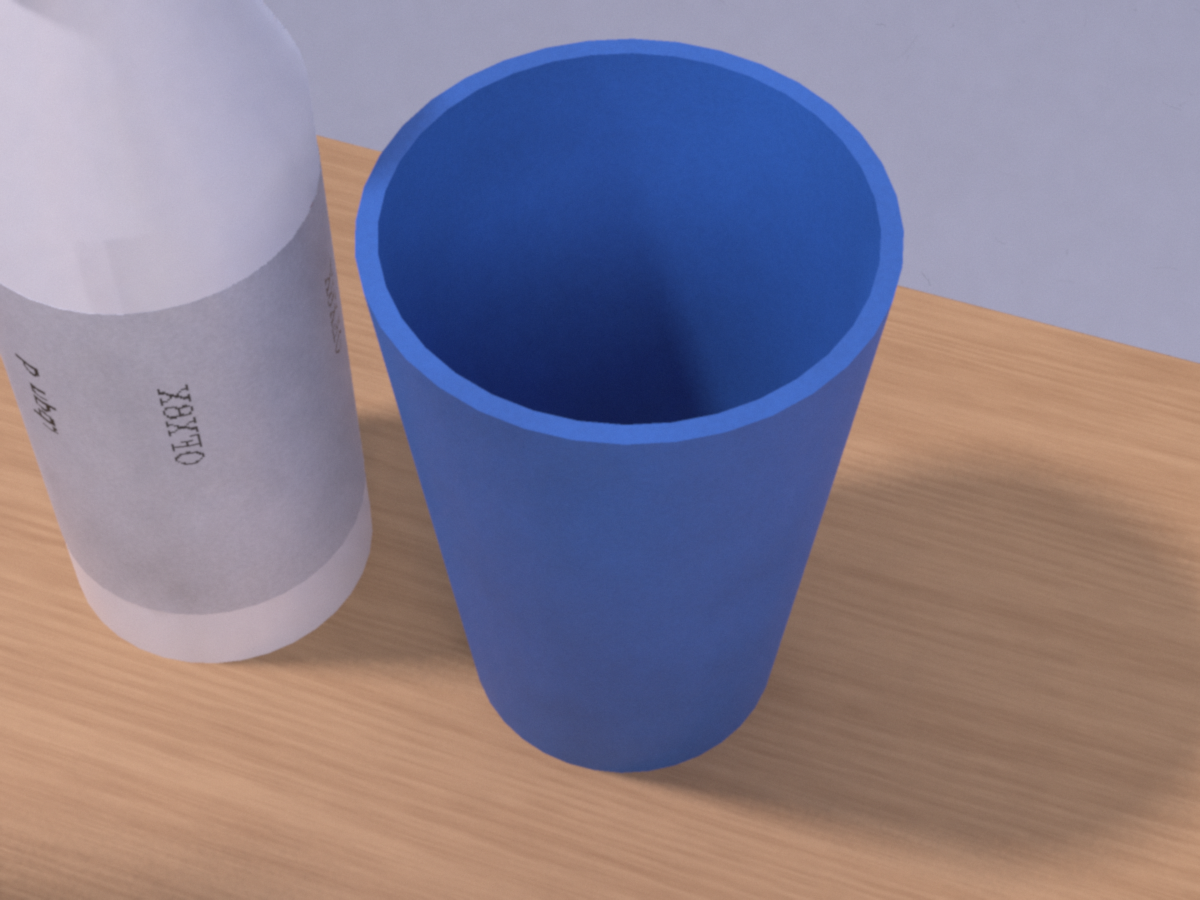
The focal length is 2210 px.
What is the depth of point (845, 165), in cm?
30.1
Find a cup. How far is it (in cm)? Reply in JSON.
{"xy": [627, 308], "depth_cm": 34.6}
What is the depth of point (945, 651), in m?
0.370
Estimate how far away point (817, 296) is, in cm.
31.9
